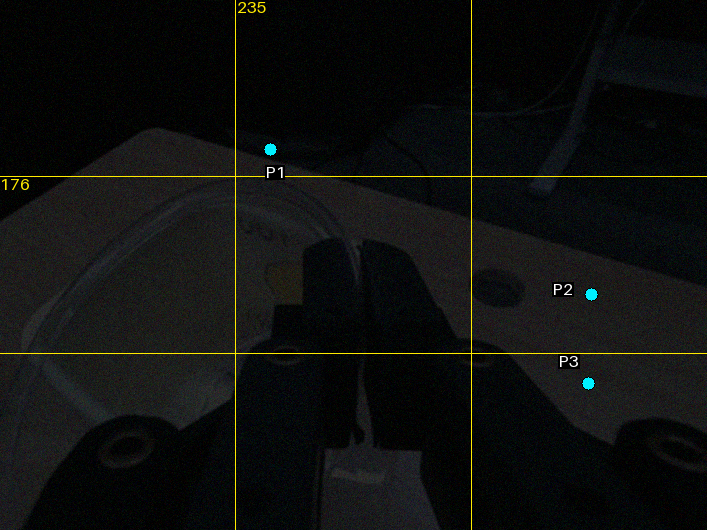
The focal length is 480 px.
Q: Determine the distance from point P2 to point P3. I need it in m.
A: Approx. 0.09 metres
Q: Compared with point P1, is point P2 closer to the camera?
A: Yep
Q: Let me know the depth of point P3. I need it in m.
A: Approx. 0.38 metres
